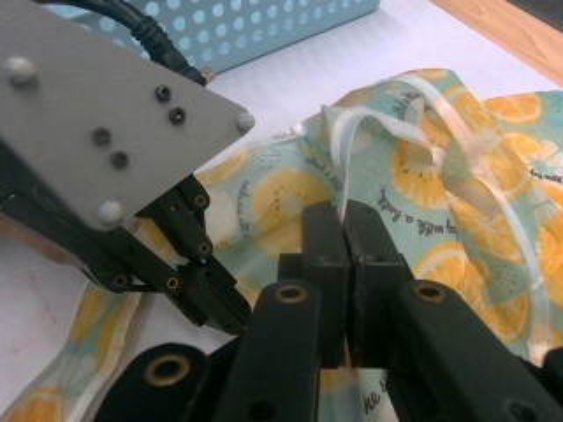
Distance, point 116,257 to point 426,331, in centimeters? Reply in plain English.
Just about 13.2 cm.
Point 426,331 or point 120,211: which one is farther away from the camera? Reply in plain English.
Point 120,211 is deeper.
How far is point 88,291 away from point 51,268, in centimeters? Reply in plain English.
They're about 3.2 cm apart.
How long would a straight line from point 120,211 to point 222,259 be, in centimeters? Reply in plain English.
~10.5 cm
How far back from the lens is point 222,259, in centimeters? Reply in plain English.
Roughly 21.9 cm.
